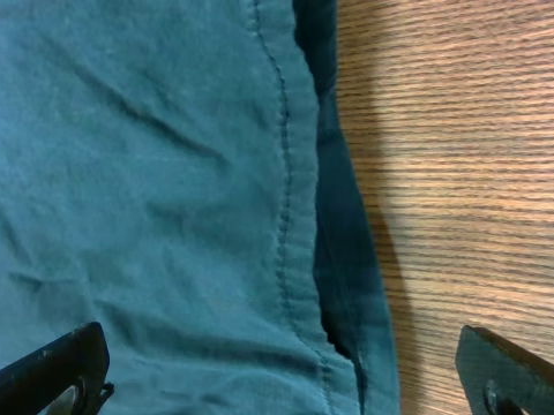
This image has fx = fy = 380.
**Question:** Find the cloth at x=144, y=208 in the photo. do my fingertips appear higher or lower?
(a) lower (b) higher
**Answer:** (a)

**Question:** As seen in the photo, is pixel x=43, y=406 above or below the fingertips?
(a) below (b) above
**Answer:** (a)

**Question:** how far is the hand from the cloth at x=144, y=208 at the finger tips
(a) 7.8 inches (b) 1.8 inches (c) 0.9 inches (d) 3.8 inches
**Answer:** (d)

